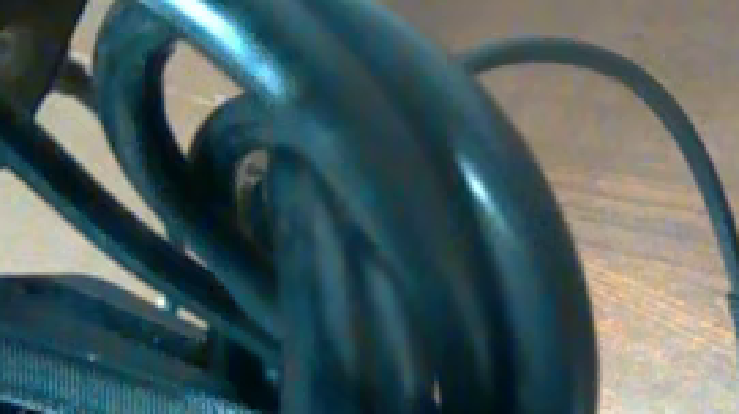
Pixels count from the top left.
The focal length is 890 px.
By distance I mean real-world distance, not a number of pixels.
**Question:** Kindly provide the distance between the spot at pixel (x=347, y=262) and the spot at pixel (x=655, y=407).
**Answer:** They're about 27 cm apart.

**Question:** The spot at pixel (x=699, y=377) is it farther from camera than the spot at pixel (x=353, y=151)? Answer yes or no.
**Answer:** Yes.

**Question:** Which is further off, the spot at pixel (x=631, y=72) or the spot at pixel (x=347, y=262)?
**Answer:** The spot at pixel (x=631, y=72) is deeper.

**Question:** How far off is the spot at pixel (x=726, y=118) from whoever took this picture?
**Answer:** The camera is 32 cm from the spot at pixel (x=726, y=118).

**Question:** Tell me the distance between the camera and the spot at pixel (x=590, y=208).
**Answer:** Close to 38 cm.

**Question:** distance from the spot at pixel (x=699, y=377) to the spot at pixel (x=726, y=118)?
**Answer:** Estimated: 10 cm.

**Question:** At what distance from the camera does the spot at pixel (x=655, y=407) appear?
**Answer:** That's 31 cm.

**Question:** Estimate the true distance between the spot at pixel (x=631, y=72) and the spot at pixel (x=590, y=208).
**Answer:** Roughly 6 cm in a straight line.

